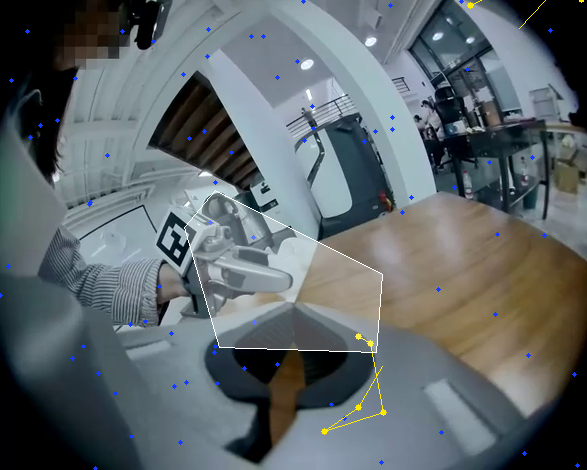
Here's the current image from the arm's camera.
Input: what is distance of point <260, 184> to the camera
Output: Maybe 5.8 ft.
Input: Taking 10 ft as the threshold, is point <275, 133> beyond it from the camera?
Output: nope
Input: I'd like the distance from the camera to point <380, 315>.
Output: 0.5 ft from the camera.
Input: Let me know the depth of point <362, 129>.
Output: Estimated at 3.2 ft.
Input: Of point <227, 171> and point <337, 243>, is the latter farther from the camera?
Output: nope
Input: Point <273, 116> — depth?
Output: Around 7.2 ft.
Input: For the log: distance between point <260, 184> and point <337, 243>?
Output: 5.3 ft or so.
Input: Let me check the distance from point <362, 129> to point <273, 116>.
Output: Straight line: 6.9 ft.
